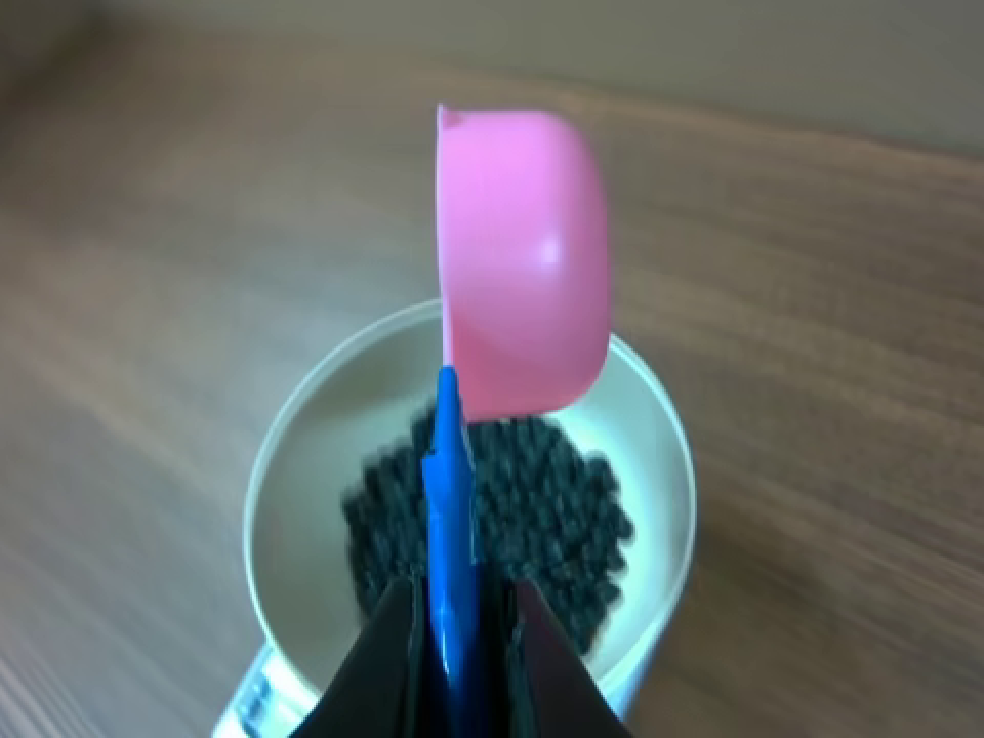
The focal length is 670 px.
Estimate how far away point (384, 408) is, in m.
0.31
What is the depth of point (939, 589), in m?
0.27
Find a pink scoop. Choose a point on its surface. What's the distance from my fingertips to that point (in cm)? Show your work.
Where the fingertips would meet: pixel (467, 612), depth ≈ 9.5 cm
Pink scoop: pixel (519, 191), depth ≈ 12.9 cm
Ahead = object depth - fingertip depth = 12.9 - 9.5 = 3.4 cm
Right of the fingertips ≈ 1.0 cm
Down from the fingertips ≈ -6.9 cm
Straight-line distance = √(ahead² + right² + down²) = √(3.4² + 1.0² + (-6.9)²) = 7.8 cm
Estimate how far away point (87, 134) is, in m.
0.64
